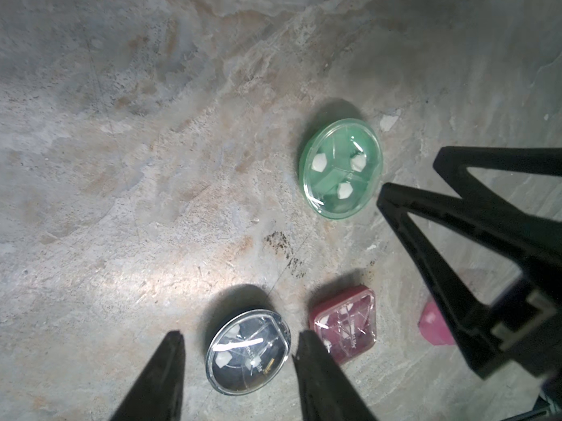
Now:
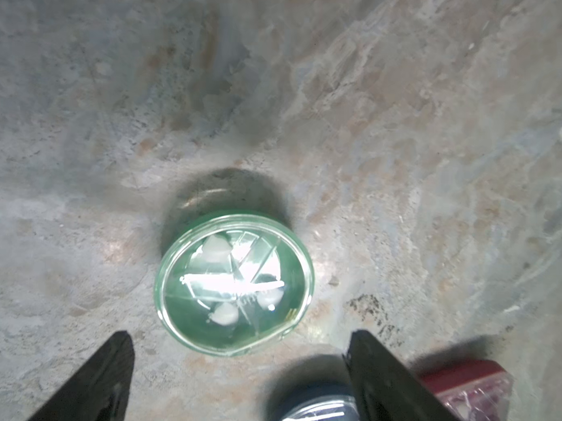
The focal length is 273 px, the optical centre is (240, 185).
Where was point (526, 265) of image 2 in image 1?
[375, 213]
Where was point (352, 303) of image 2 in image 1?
[268, 238]
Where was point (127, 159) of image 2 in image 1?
[107, 110]
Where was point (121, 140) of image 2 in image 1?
[104, 95]
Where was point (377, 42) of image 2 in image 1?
[275, 54]
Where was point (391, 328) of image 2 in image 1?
[296, 261]
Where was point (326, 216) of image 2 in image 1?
[248, 168]
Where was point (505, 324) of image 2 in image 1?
[369, 260]
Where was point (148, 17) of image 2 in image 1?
[132, 16]
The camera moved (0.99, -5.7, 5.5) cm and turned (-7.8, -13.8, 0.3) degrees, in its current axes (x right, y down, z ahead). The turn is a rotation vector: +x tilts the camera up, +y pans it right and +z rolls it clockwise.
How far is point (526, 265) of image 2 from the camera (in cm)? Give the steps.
Match in image 1: (375, 213)
Lens distortion: small
With the camera's turn undone = (375, 213) rotated by (7.8, 13.8, -0.3) degrees = (469, 176)
Parallax in y = 176 − 265 = -89 px
Pixels from centre = 176 − 185 = -9 px
Depth = (focal length × move down − pixels from centre × move ahead) / parallax = (273 × (-5.7) − (-9) × 5.5) / (-89) = (-1556.1 − (-49.5)) / (-89) = -1506.6 / (-89) = 16.9 cm
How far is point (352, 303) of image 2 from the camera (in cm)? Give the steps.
Match in image 1: (268, 238)
Lens distortion: small, but non-square pixels can throw off triangulation
Depth by eye ≈ 16.9 cm
